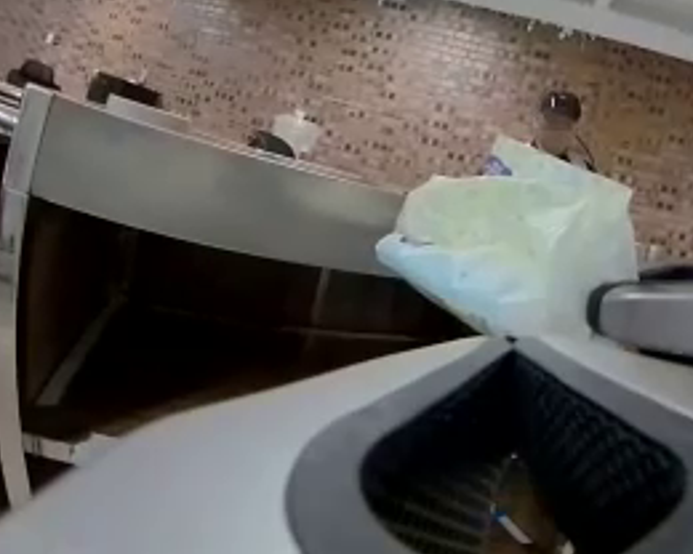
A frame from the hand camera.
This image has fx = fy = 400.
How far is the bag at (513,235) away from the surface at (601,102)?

269.4 centimetres

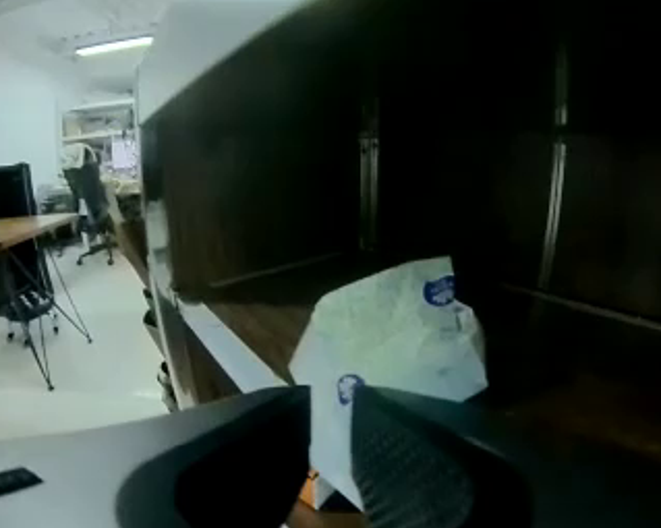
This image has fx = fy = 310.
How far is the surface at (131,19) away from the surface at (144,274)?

394.4 centimetres

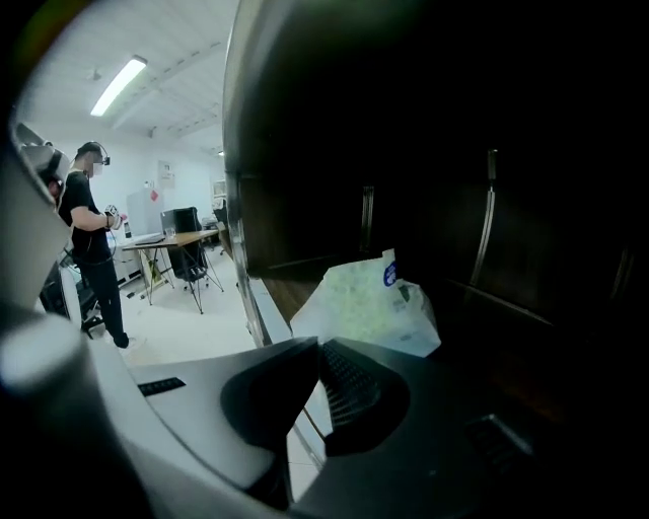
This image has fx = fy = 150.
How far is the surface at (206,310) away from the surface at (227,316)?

29.0 centimetres

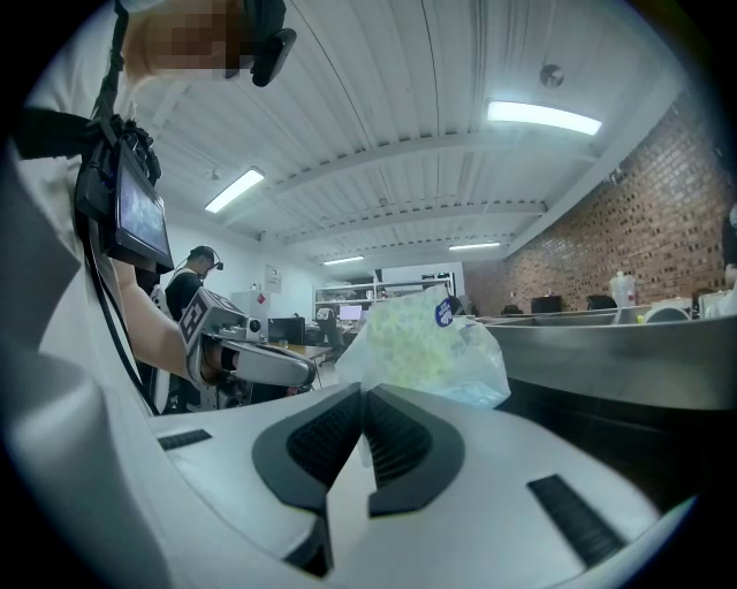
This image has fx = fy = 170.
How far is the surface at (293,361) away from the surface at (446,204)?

320.3 centimetres

